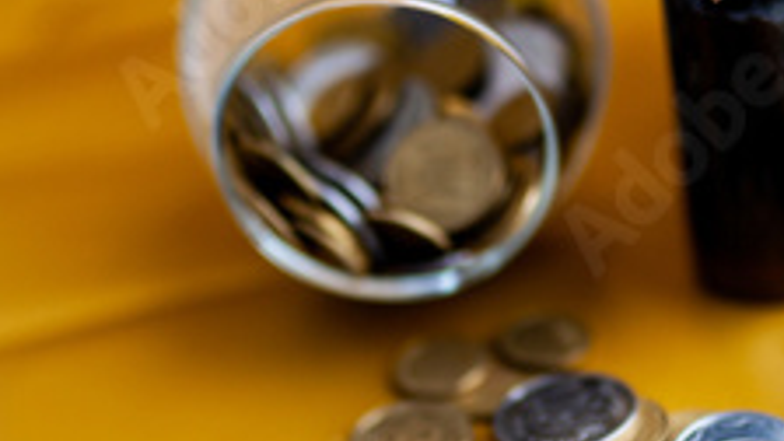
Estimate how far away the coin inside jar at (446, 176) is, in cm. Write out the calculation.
Endpoints: (382, 178), (508, 177)
Real size ≈ 2.4 cm
Size in the image = √((508 - 382)² + (178 - 177)²) = 126 px
Focal length ≈ 2620 px
Distance = focal length × real size / size in the image = 2620 × 2.4 / 126 = 49.9 cm
